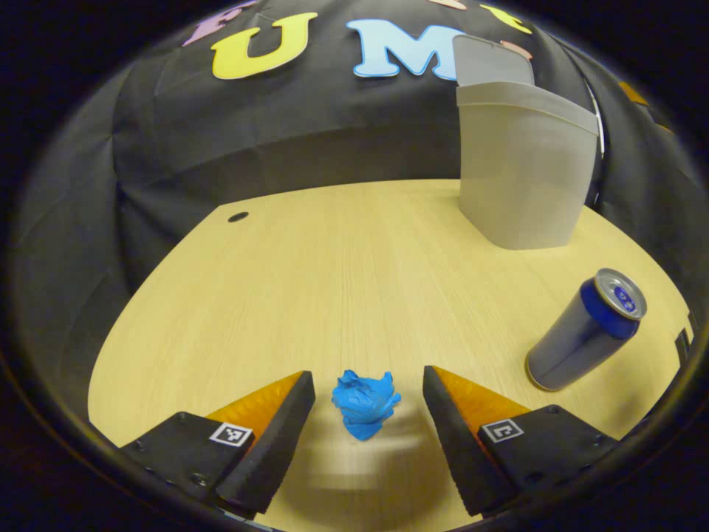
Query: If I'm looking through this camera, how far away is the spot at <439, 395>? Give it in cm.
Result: Roughly 10.4 cm from the viewpoint.
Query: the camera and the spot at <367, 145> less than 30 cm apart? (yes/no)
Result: No
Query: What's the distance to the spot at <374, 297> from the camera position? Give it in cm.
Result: Roughly 26.4 cm from the viewpoint.
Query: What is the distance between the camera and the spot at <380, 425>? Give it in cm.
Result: Maybe 13.3 cm.
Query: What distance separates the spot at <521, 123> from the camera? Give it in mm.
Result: Depth: 185 mm.
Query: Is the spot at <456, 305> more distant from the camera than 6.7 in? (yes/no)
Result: Yes
